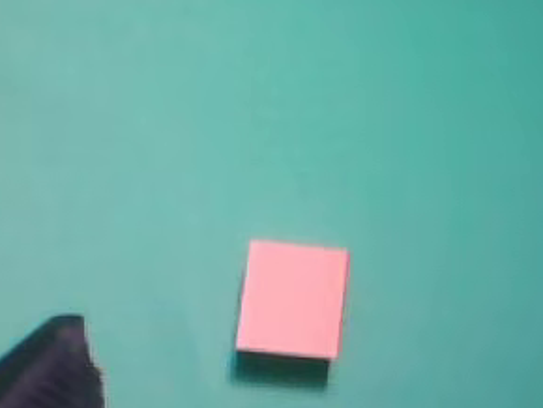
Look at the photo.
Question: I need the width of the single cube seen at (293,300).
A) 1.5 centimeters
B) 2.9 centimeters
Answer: B

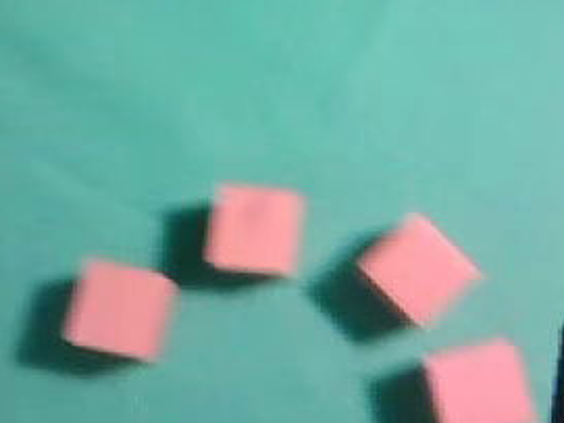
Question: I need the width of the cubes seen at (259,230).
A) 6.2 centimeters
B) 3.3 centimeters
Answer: B

